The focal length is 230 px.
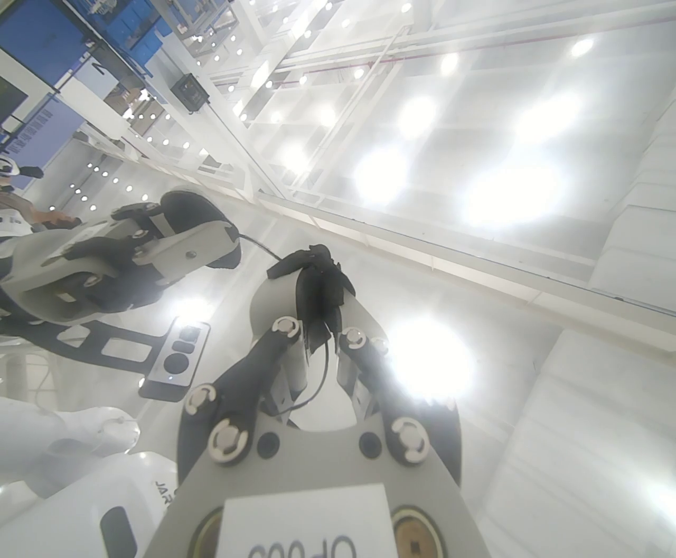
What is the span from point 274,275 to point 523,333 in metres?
3.097

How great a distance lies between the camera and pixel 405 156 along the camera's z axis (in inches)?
139.45

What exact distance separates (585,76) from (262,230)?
16.260 feet

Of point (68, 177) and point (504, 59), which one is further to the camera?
point (68, 177)

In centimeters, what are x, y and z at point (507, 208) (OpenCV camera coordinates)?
(181.8, -68.5, 234.3)

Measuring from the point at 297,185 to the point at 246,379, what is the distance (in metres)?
4.148

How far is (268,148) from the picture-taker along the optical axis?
204.22 inches

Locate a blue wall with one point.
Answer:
[80, 37]

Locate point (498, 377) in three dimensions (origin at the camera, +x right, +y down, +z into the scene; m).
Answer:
(1.688, 0.971, 2.295)

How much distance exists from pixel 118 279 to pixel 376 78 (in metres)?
5.502

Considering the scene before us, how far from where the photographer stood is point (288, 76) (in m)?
5.524

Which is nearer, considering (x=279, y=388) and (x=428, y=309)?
(x=279, y=388)

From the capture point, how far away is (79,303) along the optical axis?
0.498 feet

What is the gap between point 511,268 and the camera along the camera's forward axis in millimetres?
1946

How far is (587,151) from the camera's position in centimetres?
249.5

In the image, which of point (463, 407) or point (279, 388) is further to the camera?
point (463, 407)

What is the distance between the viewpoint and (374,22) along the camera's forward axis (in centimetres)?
468.8

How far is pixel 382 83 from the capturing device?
4.156 meters
